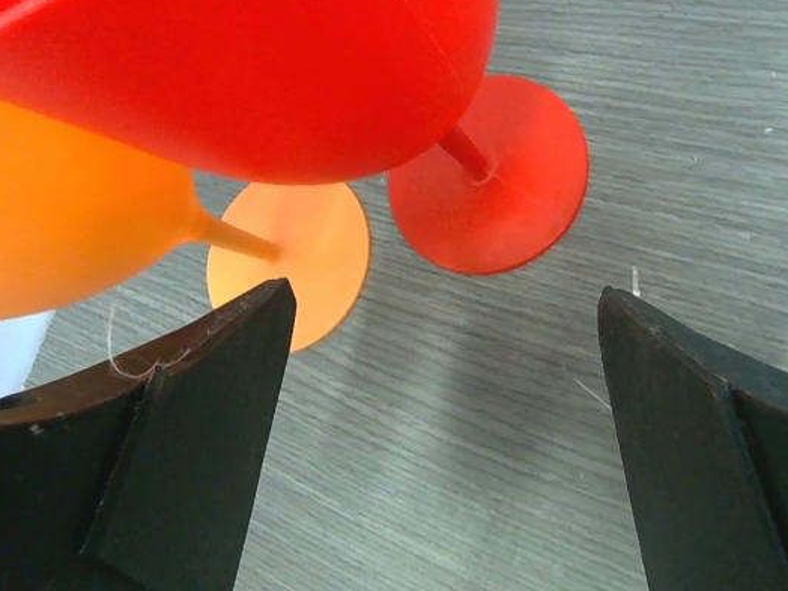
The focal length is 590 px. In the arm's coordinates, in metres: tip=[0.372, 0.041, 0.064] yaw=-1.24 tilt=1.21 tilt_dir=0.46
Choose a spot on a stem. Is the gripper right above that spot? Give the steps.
Stem: at (457, 143)
Spot straight below the gripper: (444, 299)
Offset right in the image ≈ -0.002 m
Offset up in the image ≈ 0.052 m
Image right, in the arm's axes = (cos(yaw), sin(yaw)) = (cos(-1.24), sin(-1.24)) = (0.325, -0.946)
Image up, in the arm's axes = (-sin(yaw), cos(yaw)) = (0.946, 0.325)
Move = offset right * image right + offset up * image up = -0.002 * (0.325, -0.946) + 0.052 * (0.946, 0.325) = (0.049, 0.019) m
Target = tip + move = (0.372, 0.041) + (0.049, 0.019) = (0.421, 0.060) m
Length of the move = sqrt(0.049^2 + 0.019^2) = 0.053 m
Lined up (within 0.02 m)? 0.053 >= 0.02, so no
